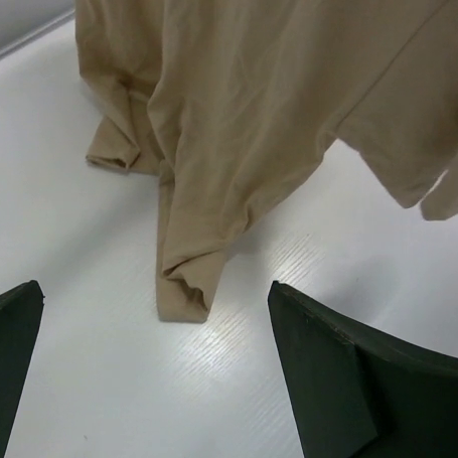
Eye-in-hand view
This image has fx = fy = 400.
does the gripper need to shift right to line up with the tan-beige cloth t-shirt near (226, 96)
yes
How far forward is the tan-beige cloth t-shirt, measured from the fingertips along where the gripper points?
approx. 9.7 inches
